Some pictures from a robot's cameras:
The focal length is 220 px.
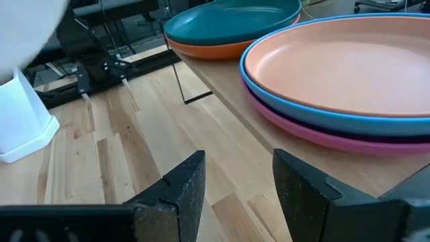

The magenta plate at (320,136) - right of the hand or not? Yes
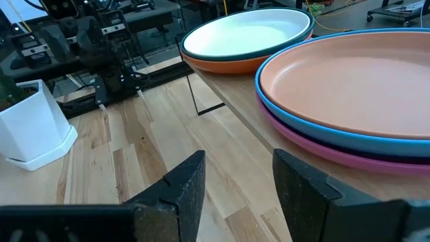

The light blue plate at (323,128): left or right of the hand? It's right for the light blue plate at (323,128).
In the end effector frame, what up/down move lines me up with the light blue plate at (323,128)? Offset is 0.6cm up.
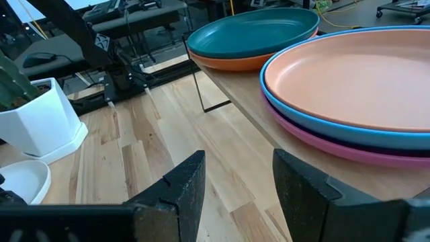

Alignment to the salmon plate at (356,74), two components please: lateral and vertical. Move the gripper 12.9cm to the right and 2.3cm up.
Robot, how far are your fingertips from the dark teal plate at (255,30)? approx 31.4cm
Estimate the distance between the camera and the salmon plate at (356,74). Maybe 22.1cm.
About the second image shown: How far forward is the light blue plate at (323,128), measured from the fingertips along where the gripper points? 2.5cm in the pointing direction.
